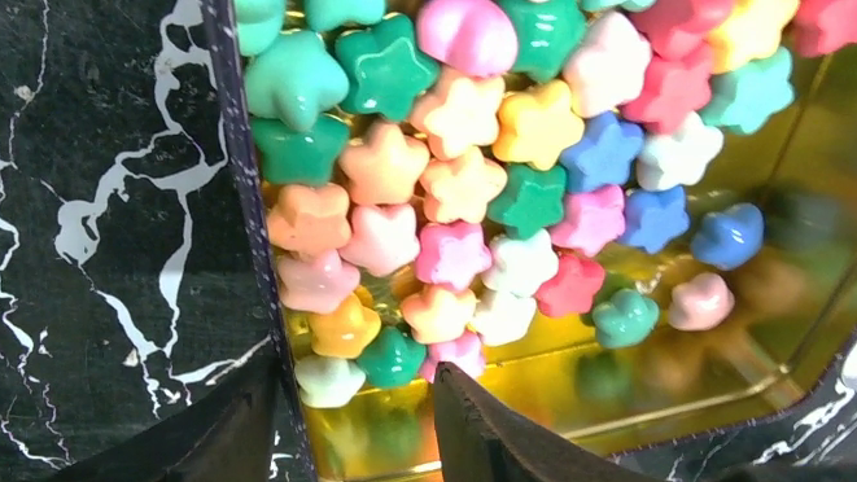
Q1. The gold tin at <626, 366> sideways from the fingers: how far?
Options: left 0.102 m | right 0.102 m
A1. right 0.102 m

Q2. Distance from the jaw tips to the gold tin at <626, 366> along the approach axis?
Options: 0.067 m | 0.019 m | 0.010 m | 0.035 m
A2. 0.035 m

